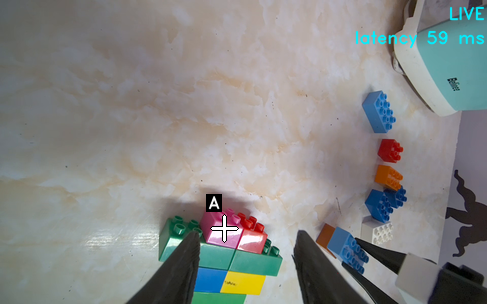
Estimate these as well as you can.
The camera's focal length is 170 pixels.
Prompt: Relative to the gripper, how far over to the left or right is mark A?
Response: left: 1.9 cm

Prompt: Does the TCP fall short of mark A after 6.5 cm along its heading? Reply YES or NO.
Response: NO

